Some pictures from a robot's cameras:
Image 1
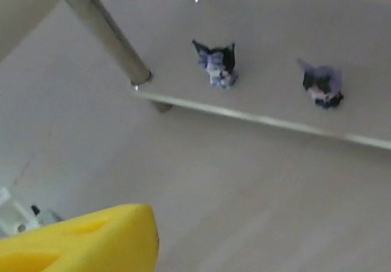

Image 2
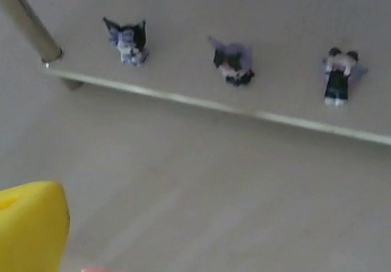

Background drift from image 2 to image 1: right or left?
Right.
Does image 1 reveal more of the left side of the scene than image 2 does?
Yes.
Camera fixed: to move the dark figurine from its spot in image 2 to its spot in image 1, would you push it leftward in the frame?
No.
